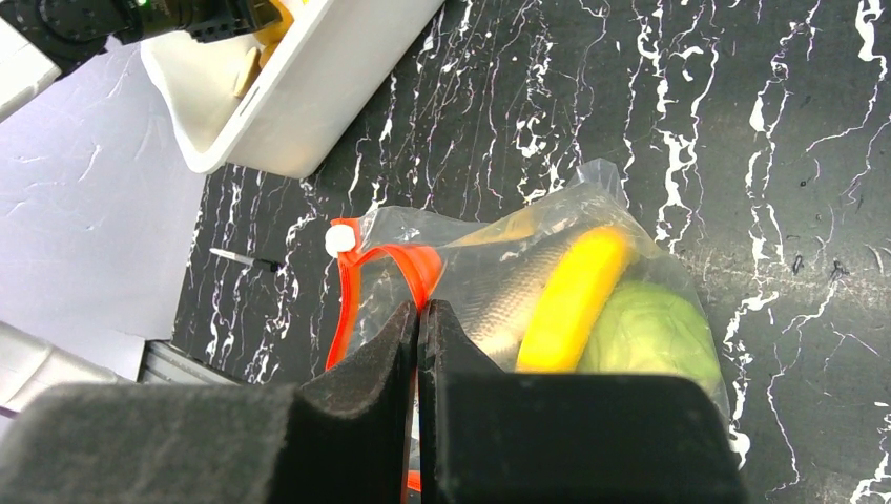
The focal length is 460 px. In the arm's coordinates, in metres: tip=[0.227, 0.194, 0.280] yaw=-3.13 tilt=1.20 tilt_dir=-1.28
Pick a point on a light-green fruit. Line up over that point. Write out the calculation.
Light-green fruit: at (639, 349)
Going straight down, the gripper lands at: (560, 330)
Gap right in the image ≈ 0.034 m
Gap up in the image ≈ -0.010 m
Image right, in the arm's axes = (cos(yaw), sin(yaw)) = (cos(-3.13), sin(-3.13)) = (-1.000, -0.012)
Image up, in the arm's axes = (-sin(yaw), cos(yaw)) = (0.012, -1.000)
Move = gap right × image right + gap up × image up = 0.034 × (-1.000, -0.012) + (-0.010) × (0.012, -1.000) = (-0.034, 0.010) m
Target = tip + move = (0.227, 0.194) + (-0.034, 0.010) = (0.193, 0.204) m
Distance to move = √((-0.034)² + 0.010²) = 0.035 m
Lined up already (within 0.02 m)? 0.035 ≥ 0.02, so no
